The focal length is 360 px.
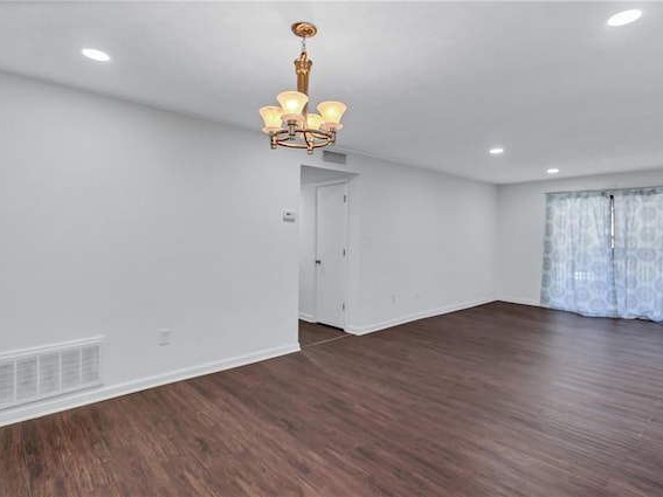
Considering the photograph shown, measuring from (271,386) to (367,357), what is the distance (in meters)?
1.26

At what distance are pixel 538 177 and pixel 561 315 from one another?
8.52ft

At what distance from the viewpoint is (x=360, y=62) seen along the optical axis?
92.8 inches

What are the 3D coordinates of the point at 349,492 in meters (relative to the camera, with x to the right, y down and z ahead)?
(0.10, 1.33, 1.97)

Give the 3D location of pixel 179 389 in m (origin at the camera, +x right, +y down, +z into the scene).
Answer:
(-1.36, 1.27, 3.31)

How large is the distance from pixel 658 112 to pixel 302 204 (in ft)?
14.8

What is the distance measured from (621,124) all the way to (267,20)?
11.9 feet

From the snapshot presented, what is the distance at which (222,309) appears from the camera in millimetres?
3784

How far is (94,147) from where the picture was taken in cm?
305

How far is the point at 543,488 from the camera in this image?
1.98 meters

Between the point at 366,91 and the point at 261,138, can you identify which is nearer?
the point at 366,91

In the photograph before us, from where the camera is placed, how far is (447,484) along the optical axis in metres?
2.03

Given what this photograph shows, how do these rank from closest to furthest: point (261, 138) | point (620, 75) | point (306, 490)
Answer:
point (306, 490) → point (620, 75) → point (261, 138)

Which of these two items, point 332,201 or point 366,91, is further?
point 332,201

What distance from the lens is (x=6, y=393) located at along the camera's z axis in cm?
270

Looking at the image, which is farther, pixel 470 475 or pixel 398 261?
pixel 398 261

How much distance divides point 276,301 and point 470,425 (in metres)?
2.37

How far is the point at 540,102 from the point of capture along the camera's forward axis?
2981 millimetres

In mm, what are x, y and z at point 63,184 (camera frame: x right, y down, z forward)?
(-2097, -505, 2917)

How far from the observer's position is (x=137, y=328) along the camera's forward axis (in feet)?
10.8

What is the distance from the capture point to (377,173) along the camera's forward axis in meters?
5.28

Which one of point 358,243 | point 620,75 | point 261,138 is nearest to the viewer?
point 620,75

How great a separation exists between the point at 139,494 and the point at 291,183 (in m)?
3.15
